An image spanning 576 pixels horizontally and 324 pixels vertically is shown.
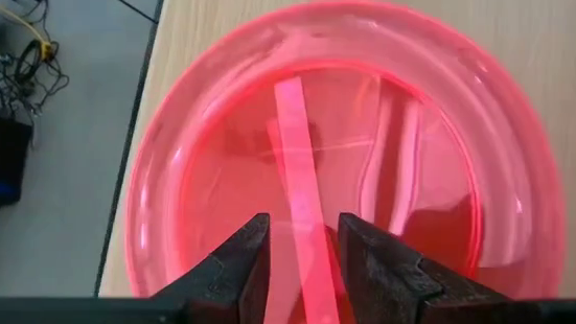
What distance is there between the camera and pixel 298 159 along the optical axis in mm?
132

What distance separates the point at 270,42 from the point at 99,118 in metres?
1.73

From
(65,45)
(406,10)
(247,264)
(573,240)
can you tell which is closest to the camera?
(247,264)

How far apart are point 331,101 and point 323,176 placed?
29mm

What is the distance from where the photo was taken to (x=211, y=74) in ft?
0.49

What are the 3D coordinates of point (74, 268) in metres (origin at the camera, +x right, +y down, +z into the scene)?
(-0.984, 0.489, 1.499)

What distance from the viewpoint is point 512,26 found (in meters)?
0.11

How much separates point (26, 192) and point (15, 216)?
0.15 m

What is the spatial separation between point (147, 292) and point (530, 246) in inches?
5.52

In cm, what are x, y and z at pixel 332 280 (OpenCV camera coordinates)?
(1.6, 4.2, 11.9)

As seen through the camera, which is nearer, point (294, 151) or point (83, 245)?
point (294, 151)

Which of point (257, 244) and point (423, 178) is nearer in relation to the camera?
point (257, 244)

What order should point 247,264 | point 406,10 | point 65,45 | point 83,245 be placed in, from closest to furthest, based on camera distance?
point 247,264
point 406,10
point 83,245
point 65,45

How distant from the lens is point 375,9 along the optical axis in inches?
5.01

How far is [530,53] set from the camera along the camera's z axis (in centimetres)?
10.8

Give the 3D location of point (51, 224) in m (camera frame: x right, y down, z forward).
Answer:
(-1.172, 0.308, 1.616)

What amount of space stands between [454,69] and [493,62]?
0.45 inches

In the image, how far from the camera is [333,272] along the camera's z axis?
0.12m

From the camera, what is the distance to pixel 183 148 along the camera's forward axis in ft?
0.49

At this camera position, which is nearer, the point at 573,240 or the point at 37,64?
the point at 573,240

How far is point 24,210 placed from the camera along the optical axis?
1.72 m

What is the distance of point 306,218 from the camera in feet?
0.41

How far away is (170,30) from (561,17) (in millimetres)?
159
